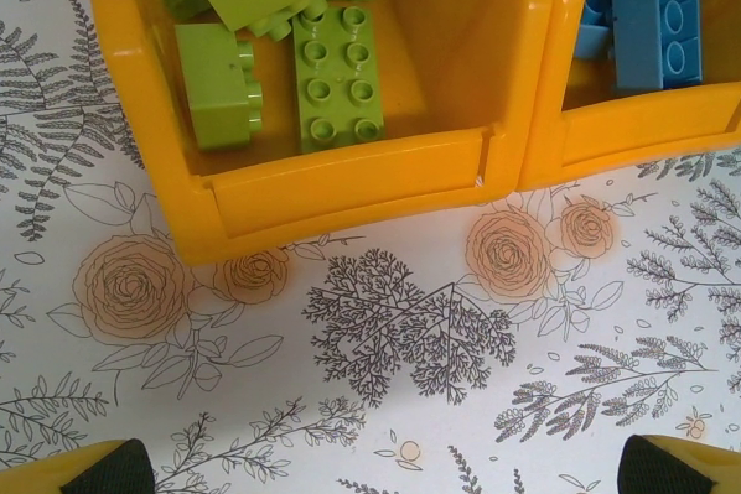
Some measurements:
- Would a rightward sideways sweep of the gripper, in the camera's view, be the direction that could clip the blue brick at (656, 17)?
- Yes
- Hit the blue brick at (656, 17) sideways toward the farthest side edge of the frame. Which way is that, left or right?
- Left
